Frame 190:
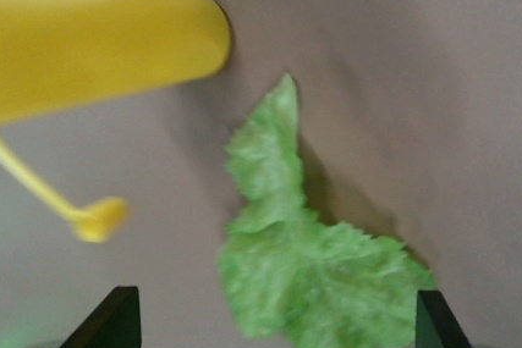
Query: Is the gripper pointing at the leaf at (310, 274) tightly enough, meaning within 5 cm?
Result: yep
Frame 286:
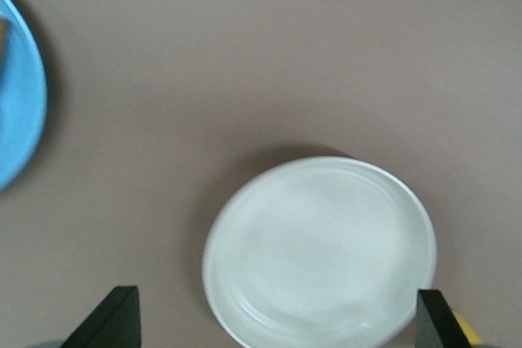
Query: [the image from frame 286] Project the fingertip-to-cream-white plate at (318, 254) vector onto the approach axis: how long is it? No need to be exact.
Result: Only counting the approach direction, the cream-white plate at (318, 254) is forward of the fingertip plane by 25 cm.
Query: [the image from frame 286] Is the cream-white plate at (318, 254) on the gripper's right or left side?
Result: For alignment with the cream-white plate at (318, 254), the direction of travel is right.
